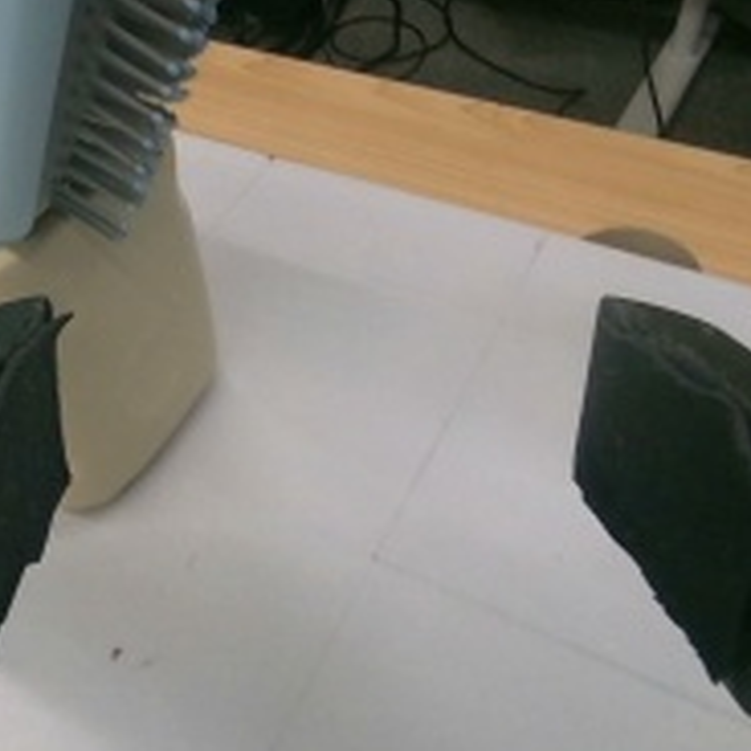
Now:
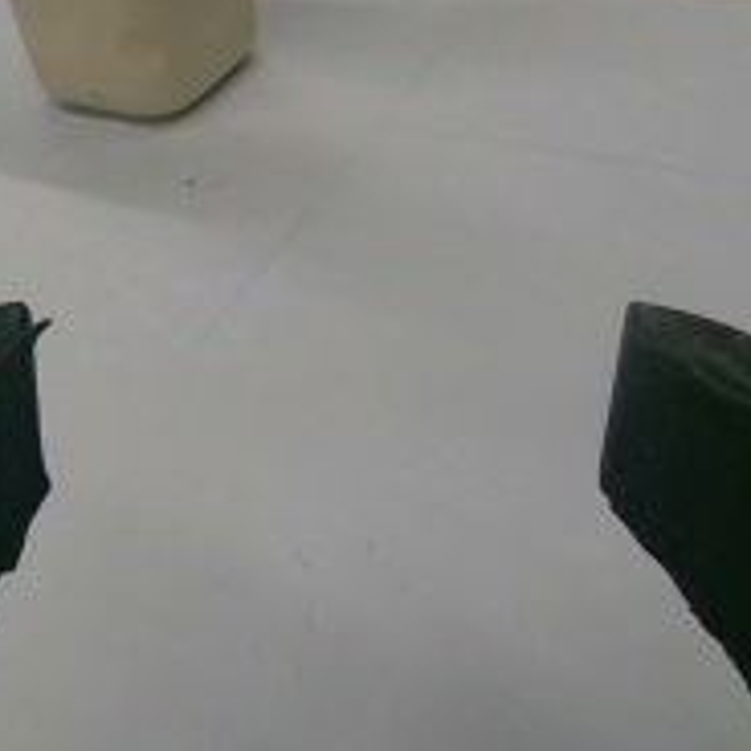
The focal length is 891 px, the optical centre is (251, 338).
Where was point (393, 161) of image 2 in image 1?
[388, 653]
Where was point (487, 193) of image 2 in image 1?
out of view
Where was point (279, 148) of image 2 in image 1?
[235, 597]
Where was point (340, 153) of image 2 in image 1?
[317, 620]
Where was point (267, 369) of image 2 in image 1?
out of view
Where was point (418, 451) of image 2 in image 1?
out of view
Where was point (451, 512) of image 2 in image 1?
out of view
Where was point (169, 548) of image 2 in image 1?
out of view
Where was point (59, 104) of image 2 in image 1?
out of view
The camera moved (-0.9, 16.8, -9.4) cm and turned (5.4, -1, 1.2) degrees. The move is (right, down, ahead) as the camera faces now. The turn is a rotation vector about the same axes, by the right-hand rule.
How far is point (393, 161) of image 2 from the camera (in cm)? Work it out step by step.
Same point in image 1: (388, 653)
Lens distortion: small
Corrected for the turn = (388, 653) rotated by (-5.4, 1, -1.2) degrees = (417, 749)
Parallax in y = 749 - 161 = 588 px
Pixels from centre = 749 - 338 = 411 px
Depth = (focal length × move down - pixels from centre × move ahead) / parallax = (891 × 16.8 - 411 × (-9.4)) / 588 = (14968.8 - (-3863.4)) / 588 = 18832.2 / 588 = 32.0 cm
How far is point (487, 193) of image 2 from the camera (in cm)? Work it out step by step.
Same point in image 1: out of view, so can't triangulate
Depth by eye ≈ 29.7 cm
